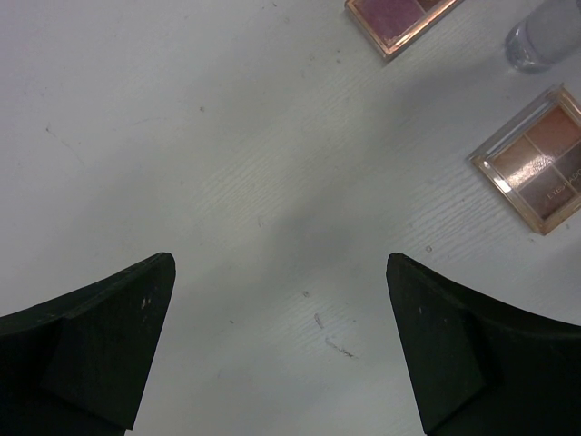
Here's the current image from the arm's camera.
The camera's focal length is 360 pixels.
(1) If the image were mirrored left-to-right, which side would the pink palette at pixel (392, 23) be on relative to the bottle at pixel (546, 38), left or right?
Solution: right
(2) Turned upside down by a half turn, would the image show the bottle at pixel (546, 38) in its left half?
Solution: yes
